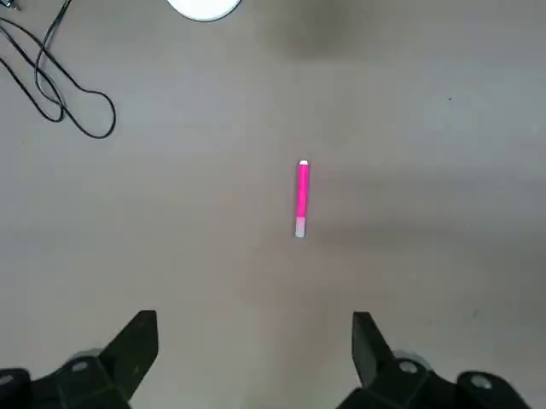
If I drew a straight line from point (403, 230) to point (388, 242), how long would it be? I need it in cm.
Around 3.3 centimeters.

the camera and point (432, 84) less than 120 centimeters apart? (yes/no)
yes

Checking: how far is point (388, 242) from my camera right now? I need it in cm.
Somewhere near 59.7 centimeters.

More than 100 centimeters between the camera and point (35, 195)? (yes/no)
no

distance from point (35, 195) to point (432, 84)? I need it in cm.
approx 71.5 centimeters

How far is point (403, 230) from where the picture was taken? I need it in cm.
Its depth is about 59.2 centimeters.

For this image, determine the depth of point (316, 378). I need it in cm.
Its depth is about 65.5 centimeters.

